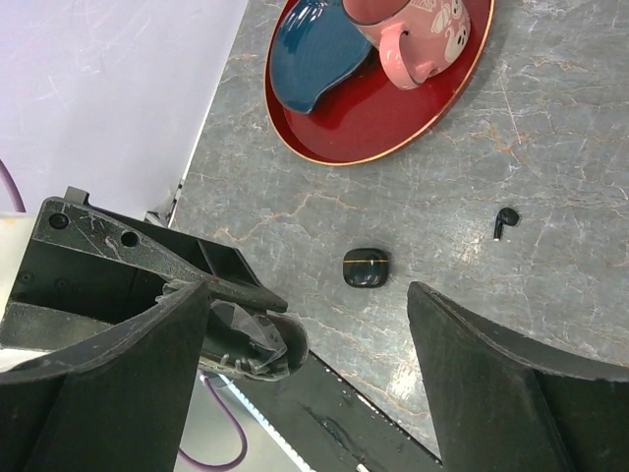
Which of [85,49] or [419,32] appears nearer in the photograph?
[419,32]

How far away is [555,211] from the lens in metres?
0.333

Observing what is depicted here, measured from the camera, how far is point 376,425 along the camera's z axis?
0.413 metres

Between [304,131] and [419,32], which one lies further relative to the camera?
[304,131]

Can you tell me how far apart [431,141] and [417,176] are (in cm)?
4.0

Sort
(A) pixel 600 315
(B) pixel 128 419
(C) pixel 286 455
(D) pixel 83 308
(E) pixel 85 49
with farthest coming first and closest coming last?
(E) pixel 85 49, (C) pixel 286 455, (A) pixel 600 315, (D) pixel 83 308, (B) pixel 128 419

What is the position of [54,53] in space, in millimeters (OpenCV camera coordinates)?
(-365, -259, 537)

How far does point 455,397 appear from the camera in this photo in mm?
100

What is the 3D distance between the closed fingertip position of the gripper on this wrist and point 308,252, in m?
0.346

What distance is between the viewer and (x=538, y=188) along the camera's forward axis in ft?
1.128

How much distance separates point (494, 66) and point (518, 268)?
0.200 m

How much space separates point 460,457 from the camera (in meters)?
0.097

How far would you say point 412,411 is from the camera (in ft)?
1.286

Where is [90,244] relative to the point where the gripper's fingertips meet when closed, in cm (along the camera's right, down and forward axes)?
(-10.3, -1.7, 3.1)

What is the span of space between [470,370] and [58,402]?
3.31 inches

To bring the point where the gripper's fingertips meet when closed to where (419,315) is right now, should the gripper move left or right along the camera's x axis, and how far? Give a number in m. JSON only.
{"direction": "right", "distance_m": 0.039}

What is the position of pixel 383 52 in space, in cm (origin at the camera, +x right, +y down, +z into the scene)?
(6.0, -15.6, 32.3)

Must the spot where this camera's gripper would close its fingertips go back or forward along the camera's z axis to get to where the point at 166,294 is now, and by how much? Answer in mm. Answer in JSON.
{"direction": "forward", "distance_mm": 25}

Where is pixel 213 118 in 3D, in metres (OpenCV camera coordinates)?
(-0.166, -0.199, 0.644)

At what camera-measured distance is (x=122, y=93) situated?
619mm

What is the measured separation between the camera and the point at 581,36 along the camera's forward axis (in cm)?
33.5

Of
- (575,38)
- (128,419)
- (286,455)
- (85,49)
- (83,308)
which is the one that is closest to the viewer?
(128,419)

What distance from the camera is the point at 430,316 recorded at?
119 mm

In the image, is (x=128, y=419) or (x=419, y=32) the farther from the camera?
(x=419, y=32)

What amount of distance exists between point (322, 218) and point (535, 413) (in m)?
0.426

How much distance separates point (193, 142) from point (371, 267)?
0.454 metres

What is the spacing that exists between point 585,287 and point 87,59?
68.7 cm
